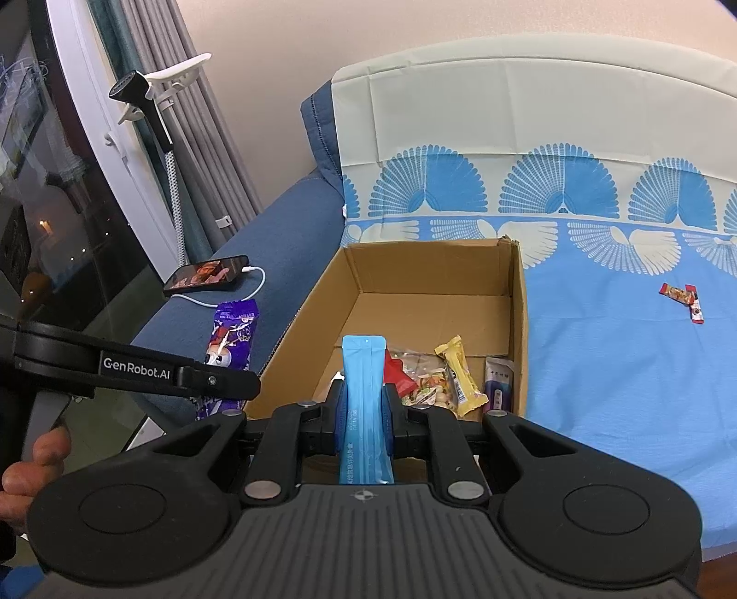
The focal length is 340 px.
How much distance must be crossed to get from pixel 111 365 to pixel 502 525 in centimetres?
15.6

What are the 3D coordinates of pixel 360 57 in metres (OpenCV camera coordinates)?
(-0.012, -0.685, 0.757)

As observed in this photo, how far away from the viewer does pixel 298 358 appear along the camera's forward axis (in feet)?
1.471

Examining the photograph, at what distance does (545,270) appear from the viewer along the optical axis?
22.67 inches

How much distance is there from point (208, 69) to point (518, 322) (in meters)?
1.216

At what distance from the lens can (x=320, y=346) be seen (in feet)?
1.644

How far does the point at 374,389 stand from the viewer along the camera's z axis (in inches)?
5.05

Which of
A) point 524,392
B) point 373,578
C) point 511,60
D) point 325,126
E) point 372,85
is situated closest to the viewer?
point 373,578

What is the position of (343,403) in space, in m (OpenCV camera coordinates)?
(-0.008, 0.033, 0.120)

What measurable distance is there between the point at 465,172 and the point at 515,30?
41.7cm

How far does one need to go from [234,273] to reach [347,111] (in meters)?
0.480

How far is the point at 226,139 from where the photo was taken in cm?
103.0

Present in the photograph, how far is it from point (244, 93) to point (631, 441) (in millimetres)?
1292

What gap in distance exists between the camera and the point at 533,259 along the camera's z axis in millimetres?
607

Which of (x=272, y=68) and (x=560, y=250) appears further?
(x=272, y=68)

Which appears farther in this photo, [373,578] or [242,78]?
[242,78]

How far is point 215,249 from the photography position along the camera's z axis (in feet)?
3.341

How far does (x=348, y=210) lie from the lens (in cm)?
79.9

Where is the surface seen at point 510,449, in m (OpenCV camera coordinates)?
(0.033, 0.032, 0.069)

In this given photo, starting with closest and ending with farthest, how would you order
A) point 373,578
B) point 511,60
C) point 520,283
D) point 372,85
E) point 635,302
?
point 373,578, point 520,283, point 635,302, point 511,60, point 372,85

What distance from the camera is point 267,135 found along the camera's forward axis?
102.1 centimetres

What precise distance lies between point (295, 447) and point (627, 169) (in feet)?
2.631

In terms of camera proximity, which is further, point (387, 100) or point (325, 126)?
point (325, 126)
